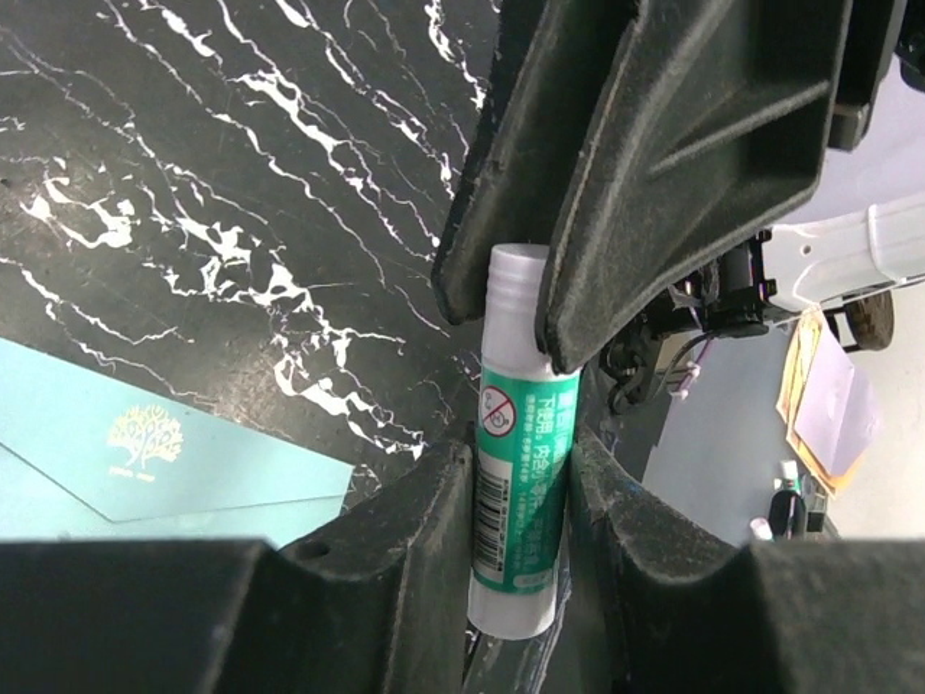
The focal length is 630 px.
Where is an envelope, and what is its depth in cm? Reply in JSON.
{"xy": [70, 456], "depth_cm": 26.6}
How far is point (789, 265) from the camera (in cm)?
50.0
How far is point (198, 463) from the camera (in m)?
0.304
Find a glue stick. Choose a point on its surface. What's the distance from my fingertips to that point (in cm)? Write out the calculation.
Where the fingertips would meet: pixel (519, 427), depth ≈ 14.9 cm
Glue stick: pixel (529, 396), depth ≈ 12.0 cm
Forward = object depth − fingertip depth = 12.0 − 14.9 = -2.9 cm
Right of the fingertips ≈ 0.2 cm
Down from the fingertips ≈ -0.9 cm
Straight-line distance = √(forward² + right² + down²) = √((-2.9)² + 0.2² + (-0.9)²) = 3.0 cm
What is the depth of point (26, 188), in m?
0.271
